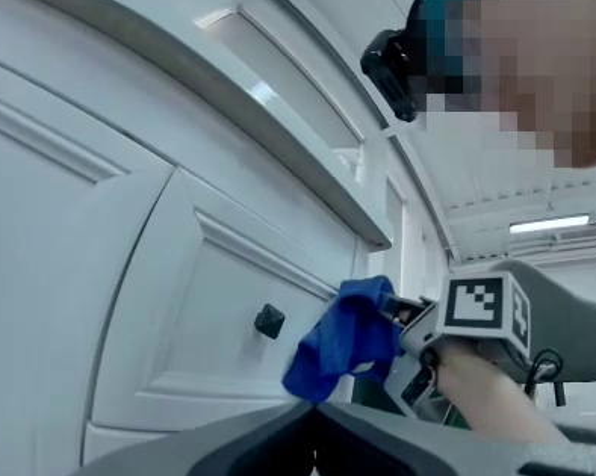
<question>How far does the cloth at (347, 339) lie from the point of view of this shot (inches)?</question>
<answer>Depth: 10.1 inches.</answer>
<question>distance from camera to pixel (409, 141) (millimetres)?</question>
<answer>Maybe 2268 millimetres.</answer>
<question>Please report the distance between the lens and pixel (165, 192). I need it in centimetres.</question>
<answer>About 19.5 centimetres.</answer>
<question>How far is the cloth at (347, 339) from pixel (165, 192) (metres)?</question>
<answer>~0.252 metres</answer>
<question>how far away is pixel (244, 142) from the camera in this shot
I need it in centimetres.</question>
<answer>Pixel (244, 142) sits about 27.8 centimetres away.</answer>
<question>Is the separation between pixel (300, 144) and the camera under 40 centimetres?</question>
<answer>Yes.</answer>
